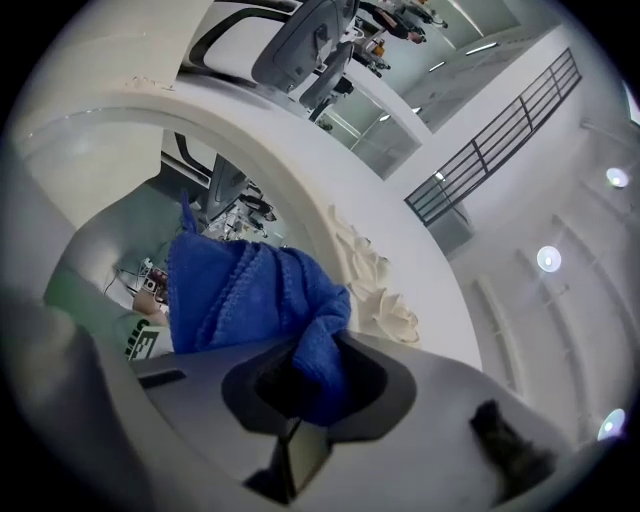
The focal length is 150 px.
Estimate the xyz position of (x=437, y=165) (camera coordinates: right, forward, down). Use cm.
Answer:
(178.0, 179.9, -141.7)

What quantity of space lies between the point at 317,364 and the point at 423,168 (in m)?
2.762

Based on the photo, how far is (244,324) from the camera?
0.094 m

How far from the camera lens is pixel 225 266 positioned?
0.338 ft

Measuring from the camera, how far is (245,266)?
104 mm

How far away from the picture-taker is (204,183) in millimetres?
632

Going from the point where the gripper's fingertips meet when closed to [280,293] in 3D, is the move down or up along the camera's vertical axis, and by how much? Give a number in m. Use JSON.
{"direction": "up", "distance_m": 0.026}

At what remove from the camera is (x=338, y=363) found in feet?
0.262

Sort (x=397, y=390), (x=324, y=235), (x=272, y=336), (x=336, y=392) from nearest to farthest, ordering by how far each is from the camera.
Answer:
(x=397, y=390) < (x=336, y=392) < (x=272, y=336) < (x=324, y=235)

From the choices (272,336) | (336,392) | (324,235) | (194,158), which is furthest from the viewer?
(194,158)

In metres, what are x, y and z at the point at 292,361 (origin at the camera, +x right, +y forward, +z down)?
(-0.017, 0.076, 0.060)

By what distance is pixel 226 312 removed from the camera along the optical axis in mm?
91

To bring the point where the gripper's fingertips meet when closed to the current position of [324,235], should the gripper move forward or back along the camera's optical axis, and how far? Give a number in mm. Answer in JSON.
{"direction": "forward", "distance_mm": 57}

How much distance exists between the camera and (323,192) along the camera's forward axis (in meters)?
0.192

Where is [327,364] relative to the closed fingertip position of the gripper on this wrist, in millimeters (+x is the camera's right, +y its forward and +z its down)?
(10, -30, 9)

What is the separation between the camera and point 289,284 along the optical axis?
10.8 centimetres

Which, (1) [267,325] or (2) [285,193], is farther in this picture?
(2) [285,193]

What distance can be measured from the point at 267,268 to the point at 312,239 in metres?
0.074

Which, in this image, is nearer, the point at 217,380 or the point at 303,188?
the point at 217,380

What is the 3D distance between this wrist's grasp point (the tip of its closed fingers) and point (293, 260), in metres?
0.053

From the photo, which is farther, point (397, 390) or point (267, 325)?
point (267, 325)

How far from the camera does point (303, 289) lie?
0.364ft

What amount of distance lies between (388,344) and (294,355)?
0.055 m

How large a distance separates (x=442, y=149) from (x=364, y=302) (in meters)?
2.821

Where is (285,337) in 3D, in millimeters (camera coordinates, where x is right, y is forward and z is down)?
(-24, 92, 53)

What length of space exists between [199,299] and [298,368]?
8.6 cm

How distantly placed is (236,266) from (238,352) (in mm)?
60
